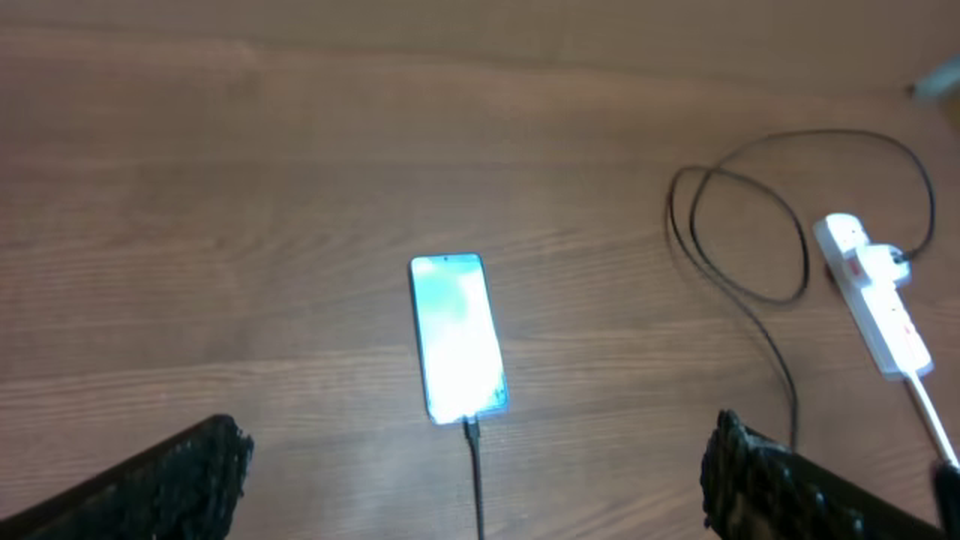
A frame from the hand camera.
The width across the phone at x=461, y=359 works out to 2.9 inches.
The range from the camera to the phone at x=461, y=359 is 18.1 inches.
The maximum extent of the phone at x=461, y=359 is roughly 6.3 inches.
